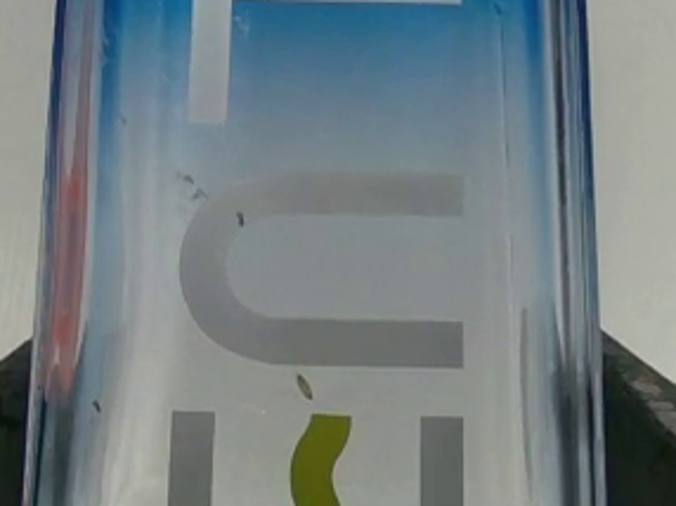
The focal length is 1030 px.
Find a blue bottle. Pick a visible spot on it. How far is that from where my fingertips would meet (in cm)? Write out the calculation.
Where the fingertips would meet: at (319, 328), depth: about 14.9 cm
Blue bottle: at (313, 497), depth: about 10.0 cm
Forward = object depth - fingertip depth = 10.0 - 14.9 = -4.9 cm
Right of the fingertips: about 0.0 cm
Down from the fingertips: about 1.1 cm
Straight-line distance = sqrt(forward^2 + right^2 + down^2) = sqrt((-4.9)^2 + 0.0^2 + 1.1^2) = 5.0 cm
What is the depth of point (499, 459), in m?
0.101
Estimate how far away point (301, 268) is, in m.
0.105
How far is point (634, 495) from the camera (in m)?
0.099
